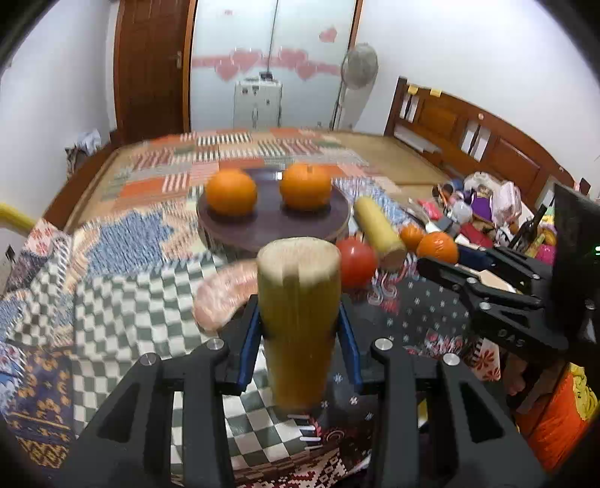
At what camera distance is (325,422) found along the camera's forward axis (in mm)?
126

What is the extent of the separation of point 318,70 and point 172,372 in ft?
7.88

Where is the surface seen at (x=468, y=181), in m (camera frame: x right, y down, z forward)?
(0.843, -0.304, 0.907)

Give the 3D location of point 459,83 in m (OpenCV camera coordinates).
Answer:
(0.971, -0.965, 0.894)

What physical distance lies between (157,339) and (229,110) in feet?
7.00

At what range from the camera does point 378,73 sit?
1508 millimetres

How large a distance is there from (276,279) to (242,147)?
1.03m

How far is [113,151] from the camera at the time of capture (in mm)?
886

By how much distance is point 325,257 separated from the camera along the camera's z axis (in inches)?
3.73

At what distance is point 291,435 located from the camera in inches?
4.59

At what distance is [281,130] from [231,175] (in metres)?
1.17

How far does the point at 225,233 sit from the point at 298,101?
215.8 centimetres

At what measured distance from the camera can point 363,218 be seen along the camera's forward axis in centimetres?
28.8

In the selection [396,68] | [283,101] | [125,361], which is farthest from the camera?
[283,101]

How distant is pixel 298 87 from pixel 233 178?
2098 millimetres

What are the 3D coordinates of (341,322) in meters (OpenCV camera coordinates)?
(0.018, 0.036, 0.097)

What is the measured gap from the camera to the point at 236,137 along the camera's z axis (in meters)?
1.09

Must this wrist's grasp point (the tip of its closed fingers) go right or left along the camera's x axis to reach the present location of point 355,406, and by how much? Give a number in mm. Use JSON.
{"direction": "right", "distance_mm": 41}

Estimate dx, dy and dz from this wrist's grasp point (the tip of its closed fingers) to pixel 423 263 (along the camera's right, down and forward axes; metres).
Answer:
(0.095, -0.018, 0.030)

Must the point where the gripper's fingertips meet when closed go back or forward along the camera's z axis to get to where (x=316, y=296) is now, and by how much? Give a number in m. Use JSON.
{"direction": "back", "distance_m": 0.042}

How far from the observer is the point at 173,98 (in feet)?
6.15

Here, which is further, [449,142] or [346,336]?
[449,142]

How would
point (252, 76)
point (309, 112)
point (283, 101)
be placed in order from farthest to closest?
1. point (309, 112)
2. point (283, 101)
3. point (252, 76)

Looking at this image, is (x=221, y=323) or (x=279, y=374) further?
(x=221, y=323)

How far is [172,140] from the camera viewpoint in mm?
1028

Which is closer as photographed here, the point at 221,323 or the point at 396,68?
the point at 221,323

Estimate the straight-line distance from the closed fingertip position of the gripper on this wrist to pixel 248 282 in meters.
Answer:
0.07
